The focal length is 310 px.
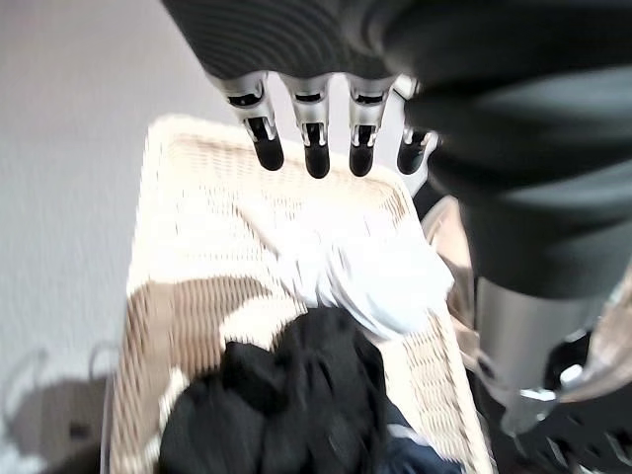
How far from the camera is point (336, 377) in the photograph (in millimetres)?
267

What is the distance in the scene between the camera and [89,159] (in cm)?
40.6

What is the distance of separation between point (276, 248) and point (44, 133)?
1.089ft

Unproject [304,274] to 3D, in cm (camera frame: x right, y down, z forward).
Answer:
(-2.2, 2.2, 35.3)

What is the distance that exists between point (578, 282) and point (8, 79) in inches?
24.44

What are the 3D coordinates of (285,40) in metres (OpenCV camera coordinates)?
(-0.009, -0.050, 0.074)

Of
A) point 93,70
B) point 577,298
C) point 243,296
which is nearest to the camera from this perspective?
point 577,298

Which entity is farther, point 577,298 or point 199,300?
point 199,300

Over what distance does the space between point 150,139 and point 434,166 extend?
0.316m

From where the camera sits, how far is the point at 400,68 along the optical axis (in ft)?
0.200

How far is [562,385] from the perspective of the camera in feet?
0.305

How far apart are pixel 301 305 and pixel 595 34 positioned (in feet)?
1.108

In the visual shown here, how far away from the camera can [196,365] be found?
0.960 feet

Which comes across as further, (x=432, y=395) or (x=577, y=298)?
(x=432, y=395)

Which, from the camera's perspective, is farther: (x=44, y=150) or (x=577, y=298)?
(x=44, y=150)

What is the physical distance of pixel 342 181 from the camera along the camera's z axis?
0.423 metres

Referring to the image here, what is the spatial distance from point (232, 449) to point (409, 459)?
0.472 feet

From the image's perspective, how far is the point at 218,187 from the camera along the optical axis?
14.69 inches

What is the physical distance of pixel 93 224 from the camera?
1.231 feet

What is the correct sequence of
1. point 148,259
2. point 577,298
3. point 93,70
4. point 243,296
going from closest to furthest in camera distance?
1. point 577,298
2. point 148,259
3. point 243,296
4. point 93,70

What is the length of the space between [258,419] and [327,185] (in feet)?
0.945

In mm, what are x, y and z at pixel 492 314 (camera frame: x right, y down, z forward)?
(46, 16, 85)

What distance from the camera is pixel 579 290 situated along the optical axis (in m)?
0.068
